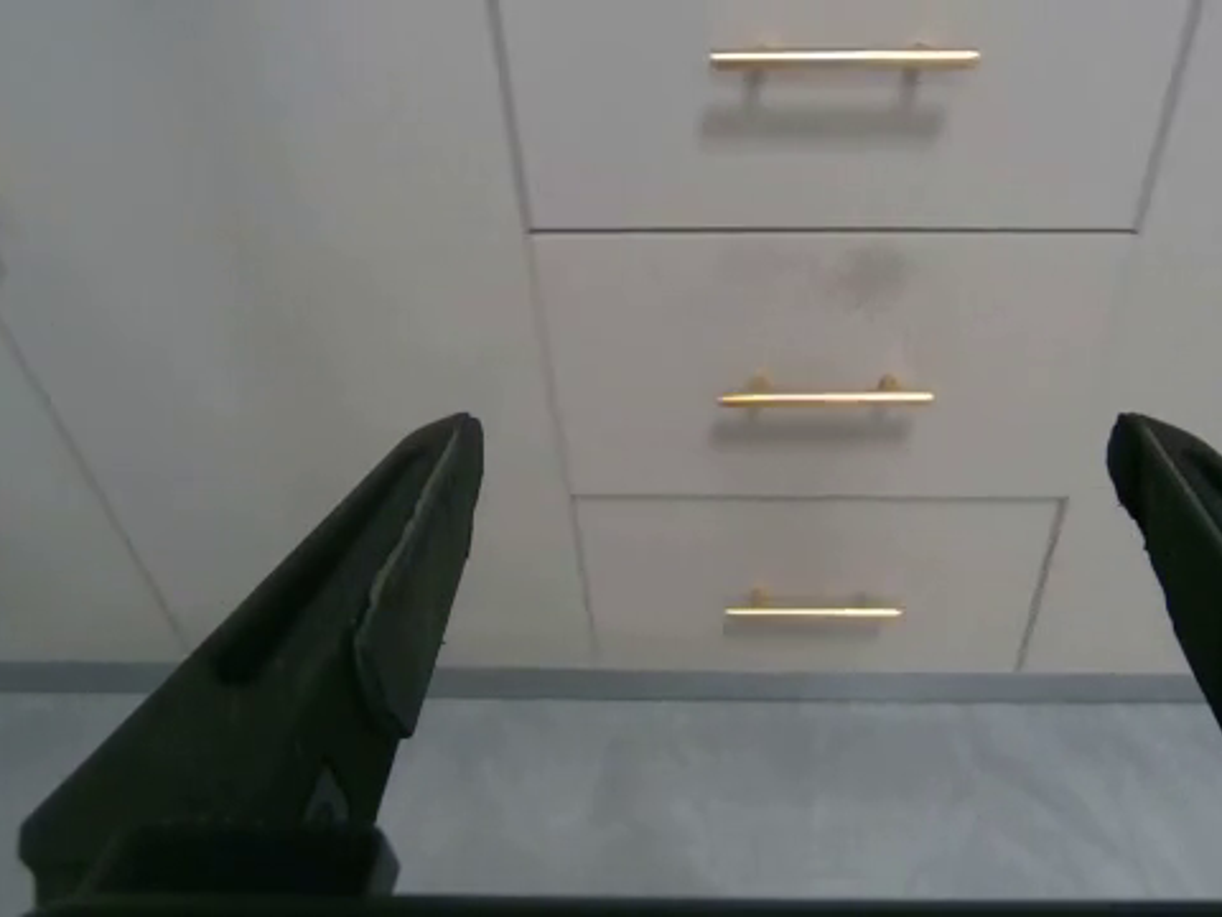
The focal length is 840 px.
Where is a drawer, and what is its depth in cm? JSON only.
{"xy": [668, 141], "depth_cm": 52.8}
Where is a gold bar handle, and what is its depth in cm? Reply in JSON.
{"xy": [887, 393], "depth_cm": 63.6}
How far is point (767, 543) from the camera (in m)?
0.737
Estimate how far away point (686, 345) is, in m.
0.616
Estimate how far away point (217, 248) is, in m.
0.584
